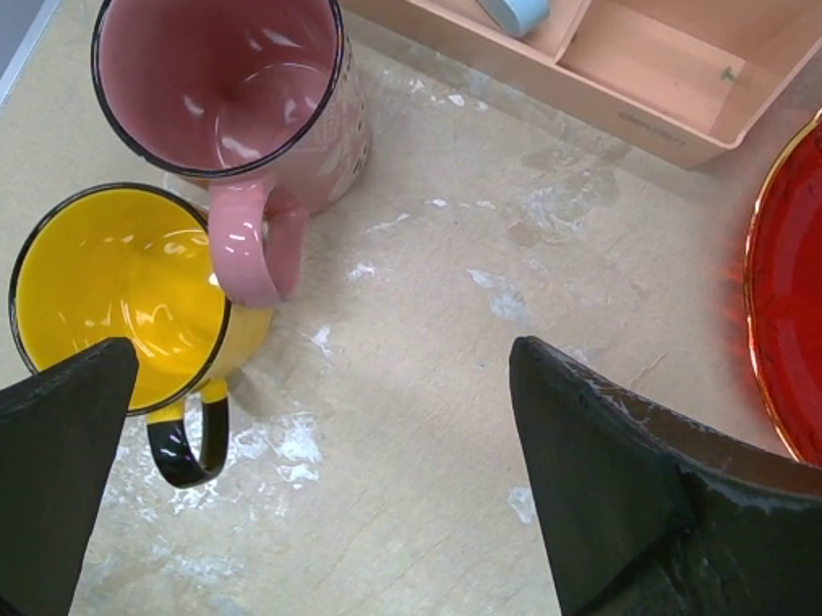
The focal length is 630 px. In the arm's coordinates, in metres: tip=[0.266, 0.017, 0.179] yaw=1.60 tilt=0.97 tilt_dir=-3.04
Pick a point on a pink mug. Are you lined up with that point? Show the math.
Pink mug: pixel (222, 65)
Where the gripper would land if it went straight down: (371, 341)
Error right in the picture ≈ -0.064 m
Error up in the picture ≈ 0.125 m
Picture right, in the arm's axes = (cos(yaw), sin(yaw)) = (cos(1.60), sin(1.60)) = (-0.029, 1.000)
Picture up, in the arm's axes = (-sin(yaw), cos(yaw)) = (-1.000, -0.029)
Move = error right * picture right + error up * picture up = -0.064 * (-0.029, 1.000) + 0.125 * (-1.000, -0.029) = (-0.123, -0.068) m
Target = tip + move = (0.266, 0.017) + (-0.123, -0.068) = (0.143, -0.051) m
Distance to move = sqrt((-0.123)^2 + (-0.068)^2) = 0.141 m
Lined up (within 0.02 m)? 0.141 >= 0.02, so no
